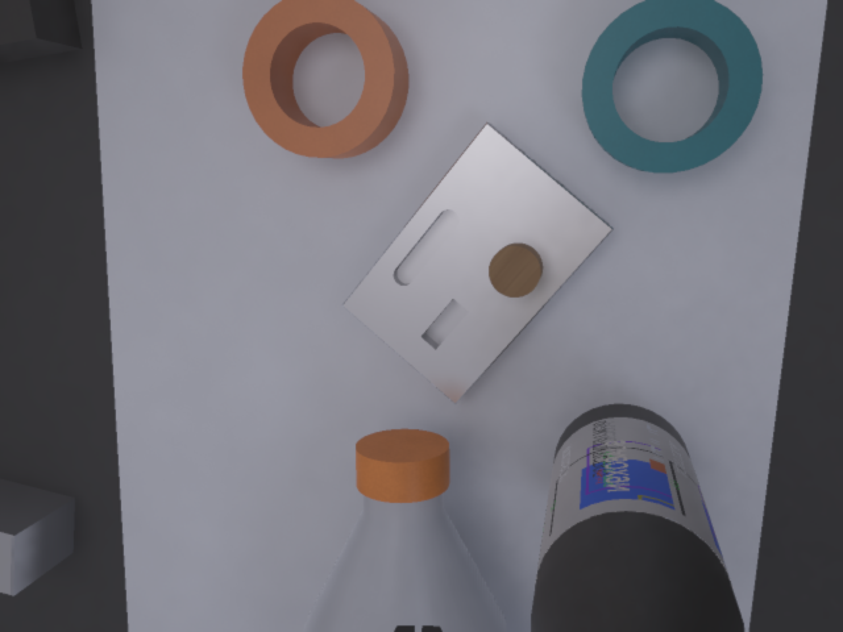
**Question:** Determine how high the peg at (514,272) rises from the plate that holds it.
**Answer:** about 0.4 inches

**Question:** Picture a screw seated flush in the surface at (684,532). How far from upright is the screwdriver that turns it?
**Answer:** about 90 degrees

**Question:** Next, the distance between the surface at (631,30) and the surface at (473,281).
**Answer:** about 3.5 inches

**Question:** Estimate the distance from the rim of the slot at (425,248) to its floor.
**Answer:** about 0.2 inches

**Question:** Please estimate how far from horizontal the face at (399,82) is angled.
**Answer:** about 89 degrees

